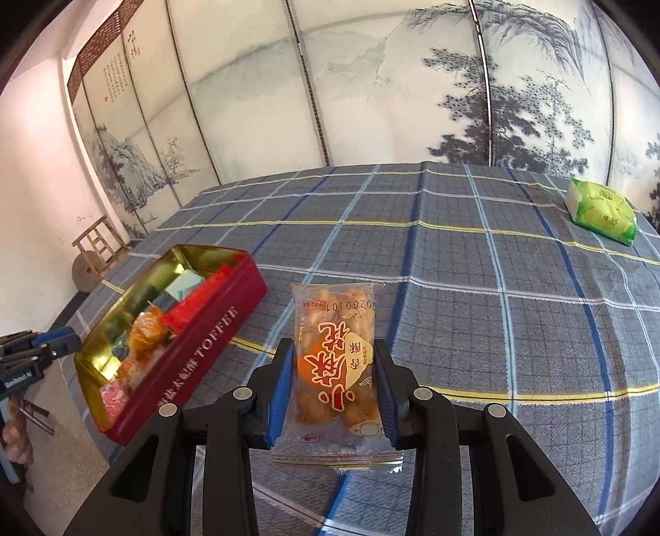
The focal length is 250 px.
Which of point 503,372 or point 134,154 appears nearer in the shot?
point 503,372

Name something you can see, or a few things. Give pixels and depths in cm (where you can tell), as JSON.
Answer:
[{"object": "checked cloth tabletop", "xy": [474, 322], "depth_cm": 19.1}, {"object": "crinkly clear biscuit packet", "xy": [336, 359]}]

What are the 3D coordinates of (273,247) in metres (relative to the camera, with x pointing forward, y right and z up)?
(0.349, -0.081, 0.046)

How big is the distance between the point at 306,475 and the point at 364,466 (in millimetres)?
59

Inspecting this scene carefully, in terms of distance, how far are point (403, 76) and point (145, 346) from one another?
2.489 ft

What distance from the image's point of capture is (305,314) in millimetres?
127

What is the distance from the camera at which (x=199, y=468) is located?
0.135 metres

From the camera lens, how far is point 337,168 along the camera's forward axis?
0.579 meters

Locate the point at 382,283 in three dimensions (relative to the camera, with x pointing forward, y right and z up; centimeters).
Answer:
(25.1, 5.1, -0.3)

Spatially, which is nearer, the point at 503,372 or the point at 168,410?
the point at 168,410

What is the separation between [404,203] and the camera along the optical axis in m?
0.370

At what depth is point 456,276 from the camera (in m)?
0.235

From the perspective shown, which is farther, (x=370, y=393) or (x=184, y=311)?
(x=184, y=311)

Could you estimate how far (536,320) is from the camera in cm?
17.1

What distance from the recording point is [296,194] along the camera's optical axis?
19.30 inches

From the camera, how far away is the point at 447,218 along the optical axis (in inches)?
12.46

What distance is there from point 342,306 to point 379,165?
1.683 ft

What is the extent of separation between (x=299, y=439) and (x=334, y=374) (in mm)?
35
